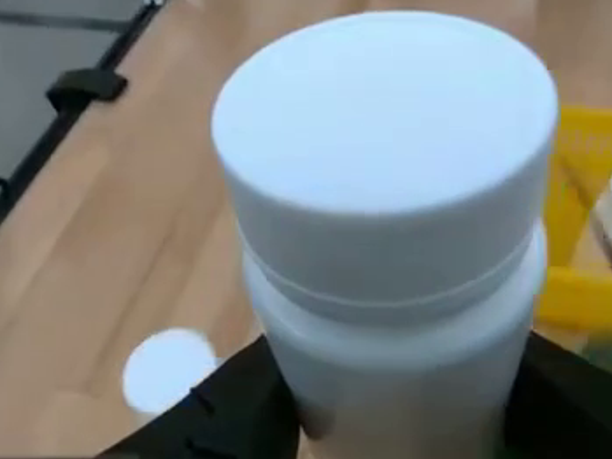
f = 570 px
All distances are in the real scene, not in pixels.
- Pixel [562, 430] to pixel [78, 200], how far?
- Close to 14.2 inches.
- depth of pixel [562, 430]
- About 2.9 inches from the camera.
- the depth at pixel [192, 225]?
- It's roughly 13.9 inches from the lens.
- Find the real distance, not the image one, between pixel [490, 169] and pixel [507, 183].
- I'd say 0.1 inches.
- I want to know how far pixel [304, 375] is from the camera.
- About 2.9 inches.
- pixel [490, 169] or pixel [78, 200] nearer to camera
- Pixel [490, 169], by the look of it.
